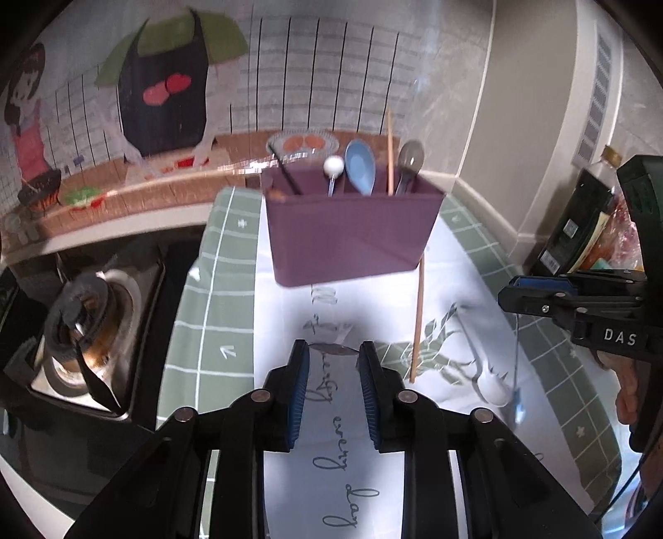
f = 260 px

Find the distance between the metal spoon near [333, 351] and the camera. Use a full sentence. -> From the lens, the metal spoon near [333, 351] is about 22.7 cm away.
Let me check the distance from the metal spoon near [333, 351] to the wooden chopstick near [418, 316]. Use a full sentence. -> From the metal spoon near [333, 351] to the wooden chopstick near [418, 316] it is 10.2 cm.
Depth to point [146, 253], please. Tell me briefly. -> Point [146, 253] lies at roughly 24.2 cm from the camera.
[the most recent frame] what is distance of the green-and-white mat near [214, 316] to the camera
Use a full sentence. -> The green-and-white mat near [214, 316] is at a depth of 23.2 cm.
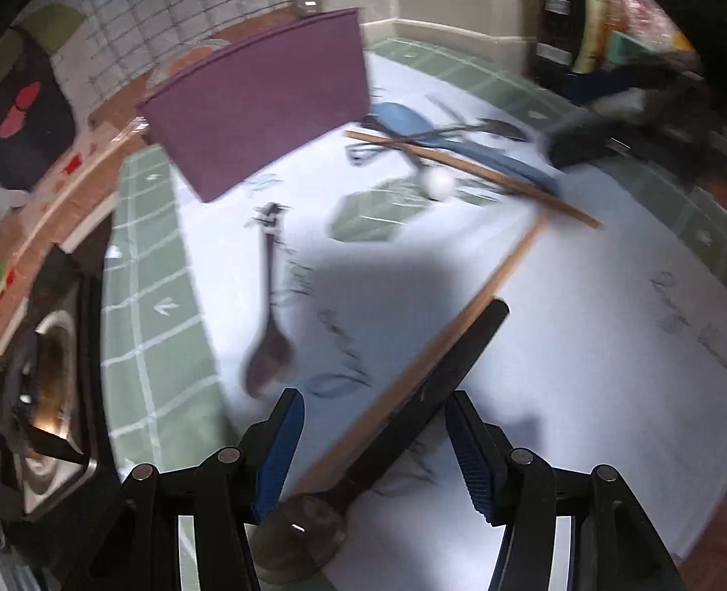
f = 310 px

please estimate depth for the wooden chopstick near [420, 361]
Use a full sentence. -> The photo places the wooden chopstick near [420, 361] at a depth of 13.2 cm.
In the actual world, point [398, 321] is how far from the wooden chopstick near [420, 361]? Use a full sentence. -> The distance of point [398, 321] from the wooden chopstick near [420, 361] is about 2.2 cm.
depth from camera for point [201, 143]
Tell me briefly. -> The z-distance from the camera to point [201, 143] is 18.1 cm.
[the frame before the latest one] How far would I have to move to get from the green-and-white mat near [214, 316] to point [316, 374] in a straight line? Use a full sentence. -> A string stretched from the green-and-white mat near [214, 316] to point [316, 374] would measure 11.4 cm.
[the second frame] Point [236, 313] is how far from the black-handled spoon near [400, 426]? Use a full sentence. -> As the crow flies, the black-handled spoon near [400, 426] to point [236, 313] is 10.6 cm.
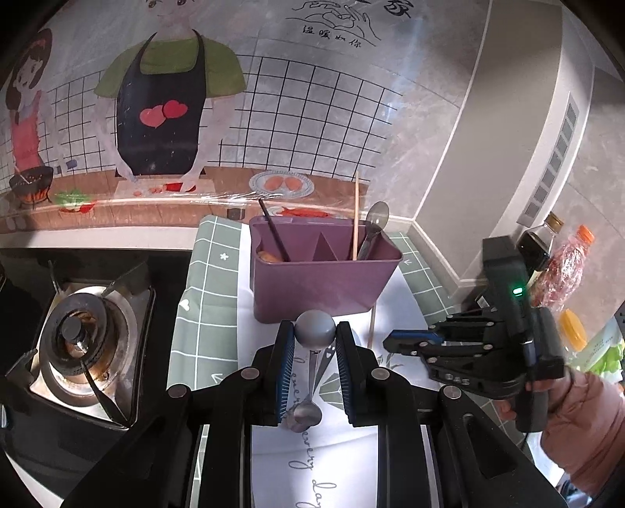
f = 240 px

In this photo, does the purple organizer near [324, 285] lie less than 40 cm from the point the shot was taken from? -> yep
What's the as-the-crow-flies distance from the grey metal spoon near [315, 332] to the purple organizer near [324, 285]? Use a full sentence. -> The grey metal spoon near [315, 332] and the purple organizer near [324, 285] sit about 17.2 cm from each other.
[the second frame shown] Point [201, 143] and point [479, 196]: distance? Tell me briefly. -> Straight-line distance, point [201, 143] to point [479, 196]: 19.4 cm.
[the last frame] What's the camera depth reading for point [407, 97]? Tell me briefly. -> Point [407, 97] appears at a camera distance of 32.5 cm.
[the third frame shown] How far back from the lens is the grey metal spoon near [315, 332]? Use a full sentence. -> The distance between the lens and the grey metal spoon near [315, 332] is 10.8 cm.
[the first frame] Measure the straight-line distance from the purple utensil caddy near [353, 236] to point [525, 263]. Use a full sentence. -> The Euclidean distance from the purple utensil caddy near [353, 236] to point [525, 263] measures 32.9 cm.
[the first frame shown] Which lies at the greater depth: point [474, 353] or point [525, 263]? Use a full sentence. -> Ranking point [474, 353] and point [525, 263] by depth, the farther comes out as point [525, 263].
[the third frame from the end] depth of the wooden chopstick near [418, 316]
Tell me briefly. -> The wooden chopstick near [418, 316] sits 26.2 cm from the camera.
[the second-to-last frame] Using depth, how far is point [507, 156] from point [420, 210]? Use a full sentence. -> A string stretched from point [507, 156] to point [420, 210] would measure 9.3 cm.
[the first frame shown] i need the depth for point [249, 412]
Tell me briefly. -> The z-distance from the camera to point [249, 412] is 6.8 cm.
